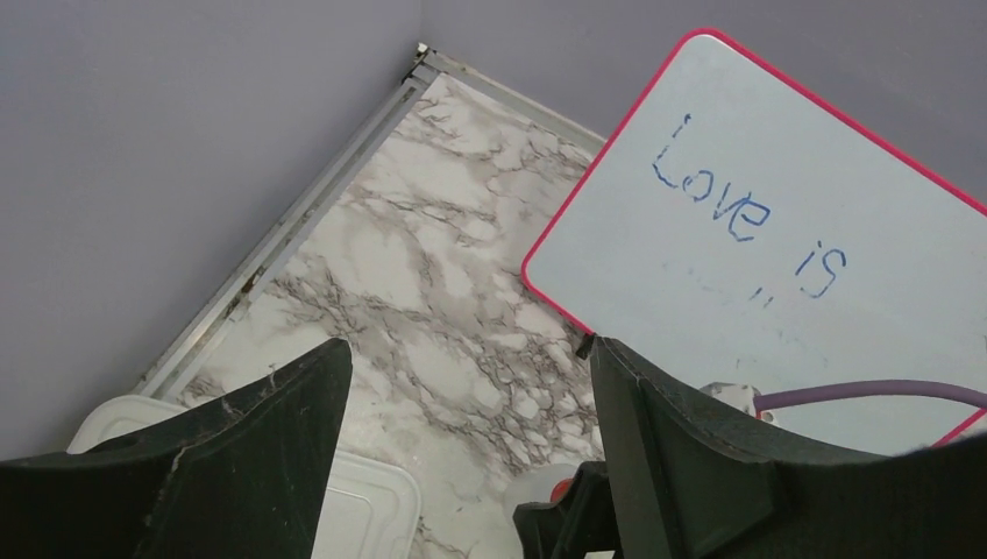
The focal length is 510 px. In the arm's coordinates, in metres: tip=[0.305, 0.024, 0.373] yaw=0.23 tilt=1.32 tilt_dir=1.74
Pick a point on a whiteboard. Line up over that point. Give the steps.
Whiteboard: pixel (755, 245)
Spot straight below the gripper: (402, 467)
Offset right in the image ≈ 0.306 m
Offset up in the image ≈ 0.187 m
Image right, in the arm's axes = (cos(yaw), sin(yaw)) = (cos(0.23), sin(0.23)) = (0.974, 0.228)
Image up, in the arm's axes = (-sin(yaw), cos(yaw)) = (-0.228, 0.974)
Move = offset right * image right + offset up * image up = 0.306 * (0.974, 0.228) + 0.187 * (-0.228, 0.974) = (0.255, 0.252) m
Goal = tip + move = (0.305, 0.024) + (0.255, 0.252) = (0.560, 0.276) m
Length of the move = sqrt(0.255^2 + 0.252^2) = 0.359 m
Lined up before moving (within 0.02 m)? 0.359 >= 0.02, so no
